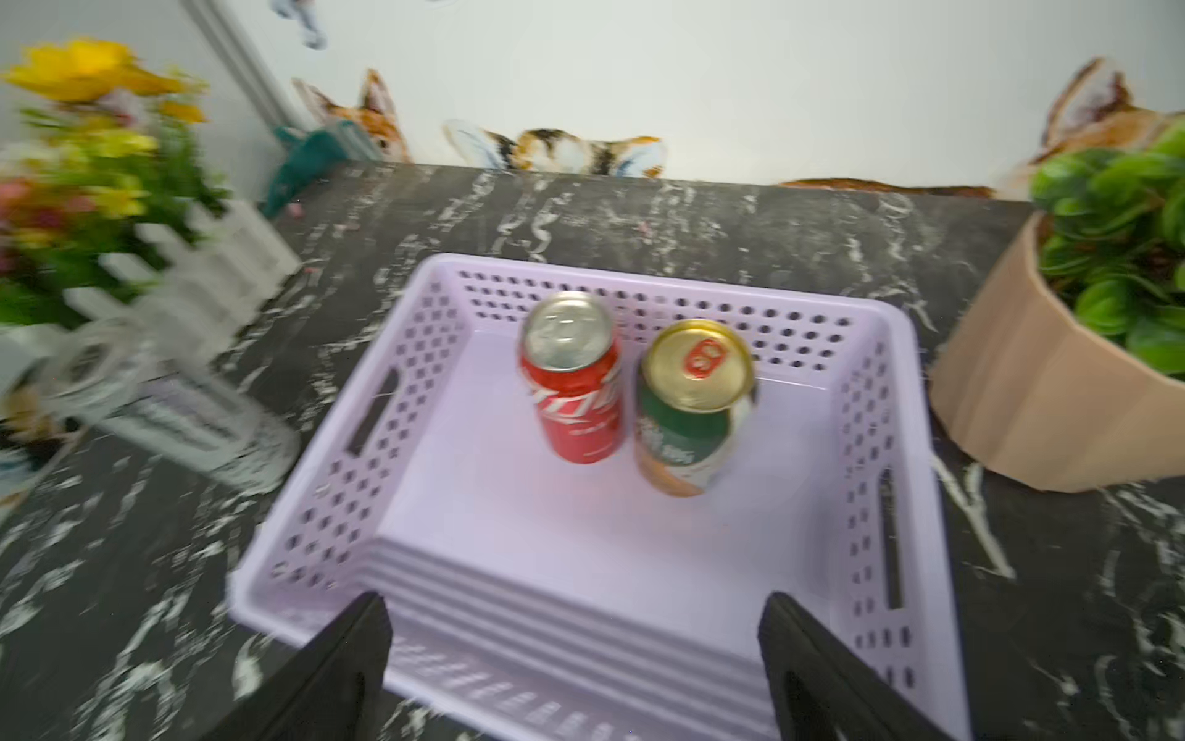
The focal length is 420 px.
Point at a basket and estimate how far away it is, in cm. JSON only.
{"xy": [577, 593], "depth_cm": 27.4}
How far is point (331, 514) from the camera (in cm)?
27.4
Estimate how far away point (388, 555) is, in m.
0.307
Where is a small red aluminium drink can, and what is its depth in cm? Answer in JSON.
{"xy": [569, 359], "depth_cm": 23.2}
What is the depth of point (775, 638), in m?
0.094
